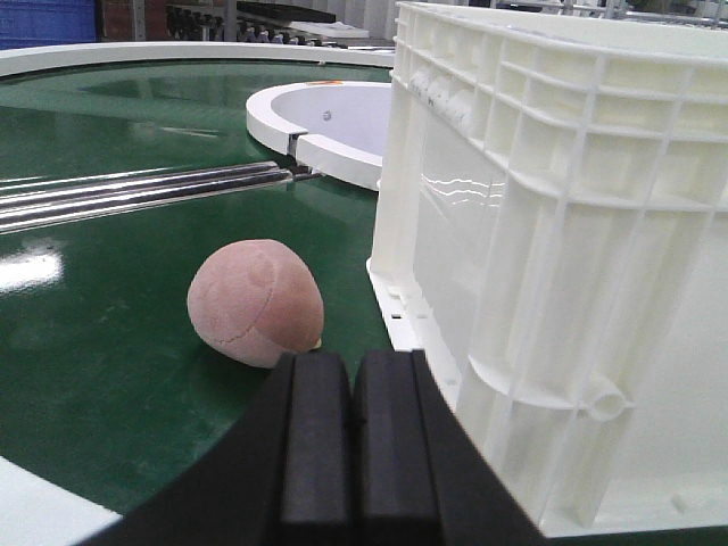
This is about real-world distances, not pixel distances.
the spot at pixel (117,69)–the spot at pixel (46,493) distance ... 120 centimetres
the spot at pixel (225,140)–the spot at pixel (391,452) distance ... 80 centimetres
the spot at pixel (438,74)–the spot at pixel (209,220) distance ... 30 centimetres
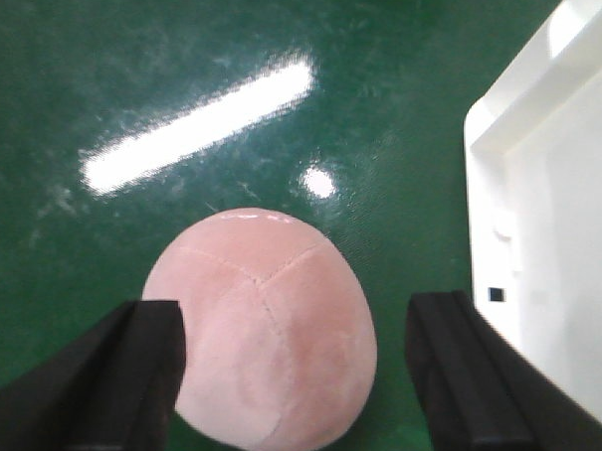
the spot at pixel (254,415)–the spot at pixel (461,185) distance ... 16 centimetres
the spot at pixel (464,145)–the spot at pixel (261,191) distance ... 12 centimetres
the spot at pixel (501,7)–the spot at pixel (382,388) distance ... 23 centimetres
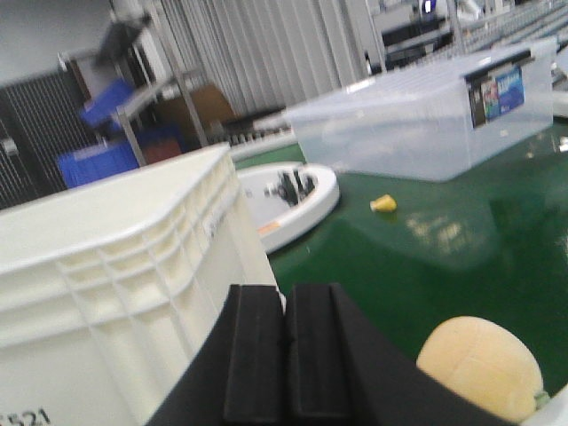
the spot at pixel (511,196)–the spot at pixel (272,183) distance ... 69 centimetres
the spot at pixel (378,256)–the spot at pixel (59,284) distance ... 45 centimetres
the spot at pixel (328,371)–the spot at pixel (125,343) distance ... 23 centimetres
